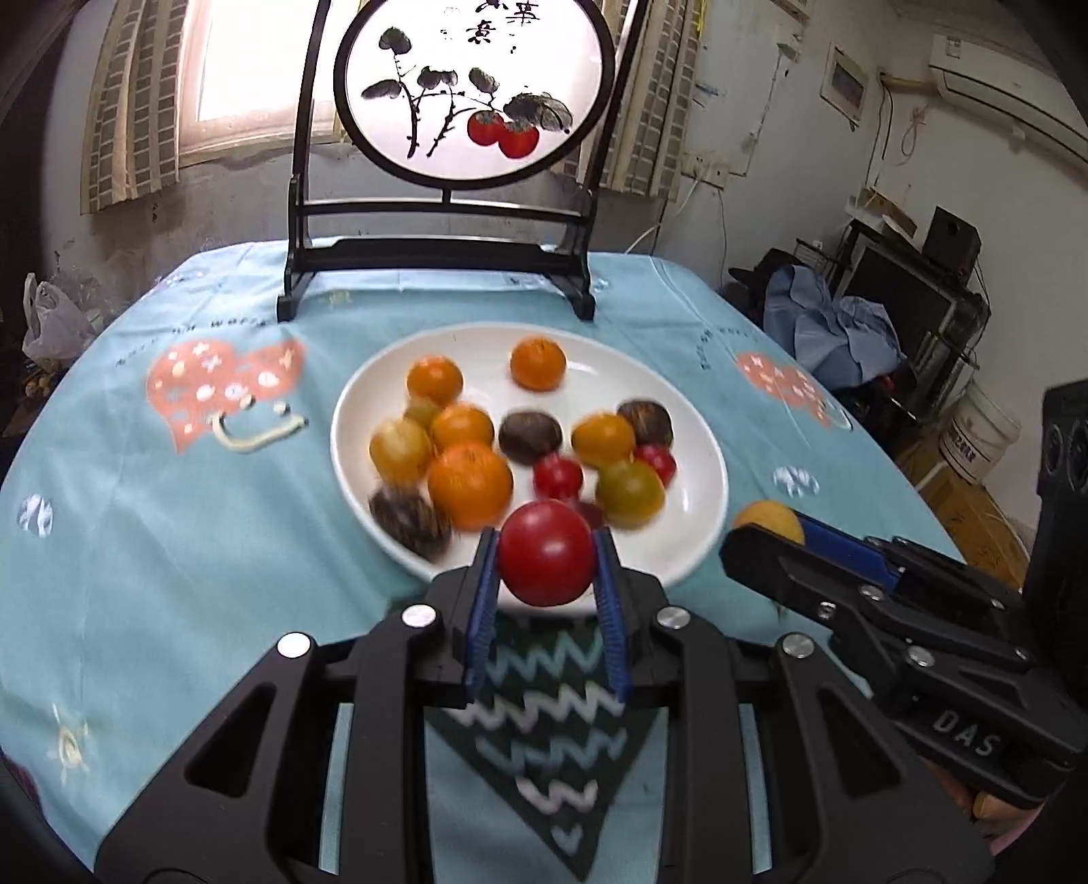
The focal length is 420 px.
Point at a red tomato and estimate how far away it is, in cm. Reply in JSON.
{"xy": [548, 563], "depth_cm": 10.4}
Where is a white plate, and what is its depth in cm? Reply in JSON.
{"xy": [701, 436], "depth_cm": 29.6}
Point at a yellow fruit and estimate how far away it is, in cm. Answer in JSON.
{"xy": [769, 521], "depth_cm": 11.6}
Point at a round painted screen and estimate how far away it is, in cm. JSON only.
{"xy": [470, 89], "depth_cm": 32.9}
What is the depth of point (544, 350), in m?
0.325
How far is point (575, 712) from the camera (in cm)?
16.4
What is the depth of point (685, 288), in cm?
62.1
